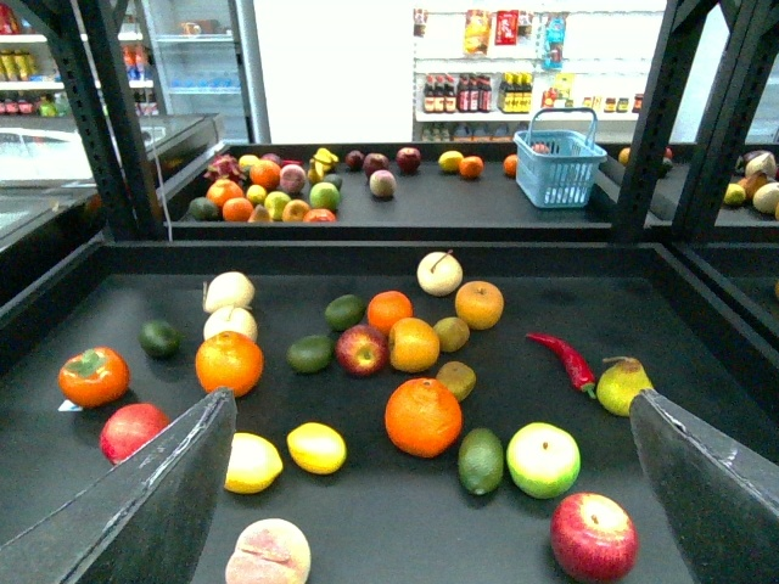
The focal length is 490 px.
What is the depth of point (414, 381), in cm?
63.4
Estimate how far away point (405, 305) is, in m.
0.828
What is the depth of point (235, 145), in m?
1.819
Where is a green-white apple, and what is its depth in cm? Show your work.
Position in the image: (542, 453)
Edges: (543, 422), (543, 498)
Size in pixels = 498 - 422 = 76 px
Real size ≈ 8.4 cm
Depth = focal length * real size / size in pixels = 490 * 8.4 / 76 = 54.2 cm
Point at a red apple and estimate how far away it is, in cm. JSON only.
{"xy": [134, 425], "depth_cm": 57.7}
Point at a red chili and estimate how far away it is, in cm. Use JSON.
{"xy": [582, 377], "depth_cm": 70.8}
